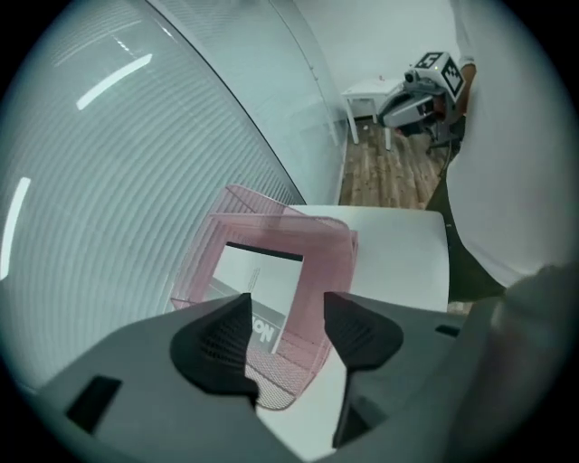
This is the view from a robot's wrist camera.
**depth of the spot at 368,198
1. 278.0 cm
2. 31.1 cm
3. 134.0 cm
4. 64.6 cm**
3. 134.0 cm

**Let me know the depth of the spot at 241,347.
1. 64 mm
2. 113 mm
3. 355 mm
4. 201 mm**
1. 64 mm

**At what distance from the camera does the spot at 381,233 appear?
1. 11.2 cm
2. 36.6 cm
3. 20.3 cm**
2. 36.6 cm

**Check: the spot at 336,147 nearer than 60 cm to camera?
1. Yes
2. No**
2. No

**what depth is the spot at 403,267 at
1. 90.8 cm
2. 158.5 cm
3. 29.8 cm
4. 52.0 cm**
3. 29.8 cm

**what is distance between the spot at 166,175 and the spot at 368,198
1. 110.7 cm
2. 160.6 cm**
2. 160.6 cm

